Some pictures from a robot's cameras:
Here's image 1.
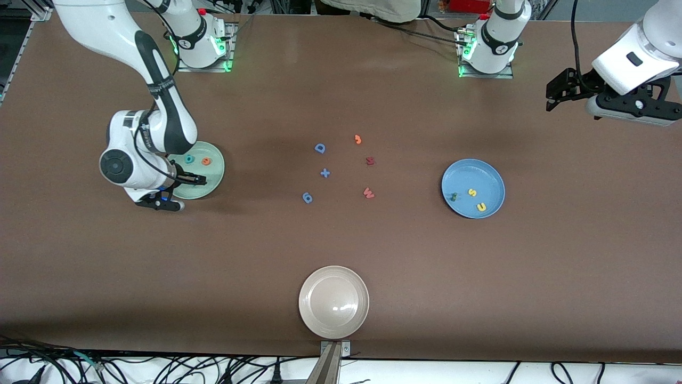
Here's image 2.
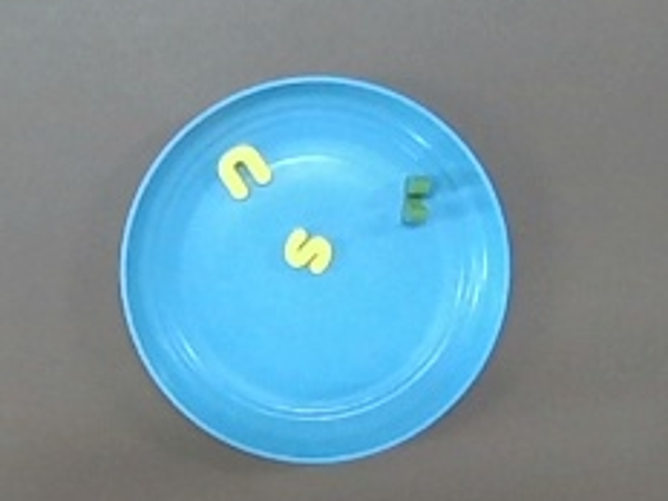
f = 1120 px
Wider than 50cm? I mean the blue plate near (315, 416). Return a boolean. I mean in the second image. false
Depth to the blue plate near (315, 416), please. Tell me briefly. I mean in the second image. About 59.1cm from the camera.
